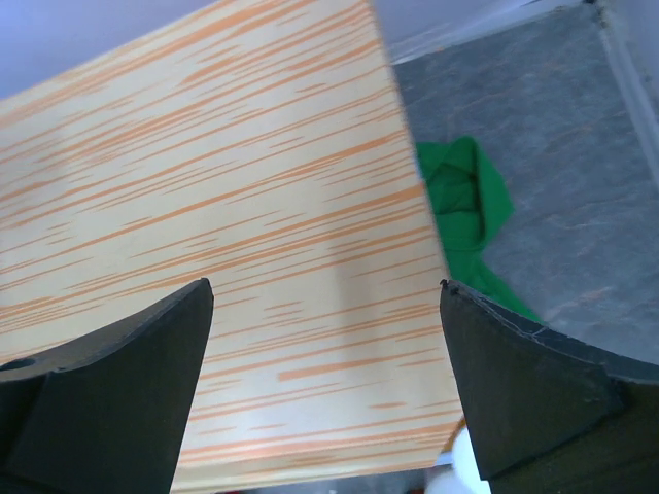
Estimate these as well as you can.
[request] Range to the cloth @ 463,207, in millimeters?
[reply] 518 mm.
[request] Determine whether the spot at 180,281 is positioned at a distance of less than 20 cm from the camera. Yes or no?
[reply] No.
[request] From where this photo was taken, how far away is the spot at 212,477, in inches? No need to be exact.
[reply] 9 in.
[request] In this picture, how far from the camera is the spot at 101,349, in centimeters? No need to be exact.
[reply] 9 cm.
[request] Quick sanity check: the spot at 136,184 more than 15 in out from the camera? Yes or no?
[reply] No.
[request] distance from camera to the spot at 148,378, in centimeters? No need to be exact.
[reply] 10 cm.
